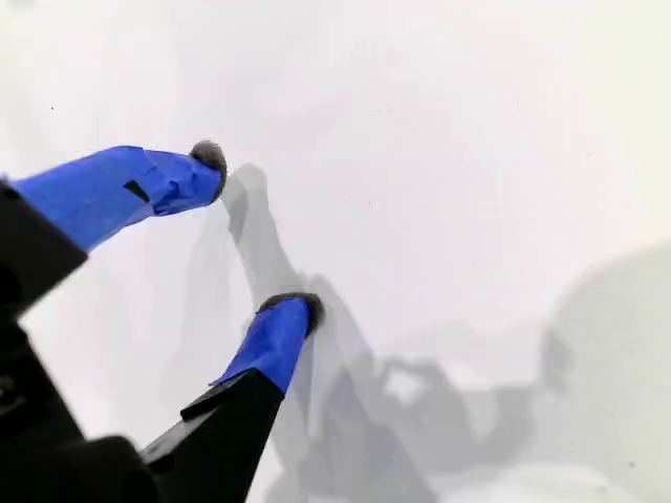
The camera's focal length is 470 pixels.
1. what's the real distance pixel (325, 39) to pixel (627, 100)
7.9 centimetres
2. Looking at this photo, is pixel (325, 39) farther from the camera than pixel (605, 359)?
yes
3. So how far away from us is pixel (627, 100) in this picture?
9.5 centimetres
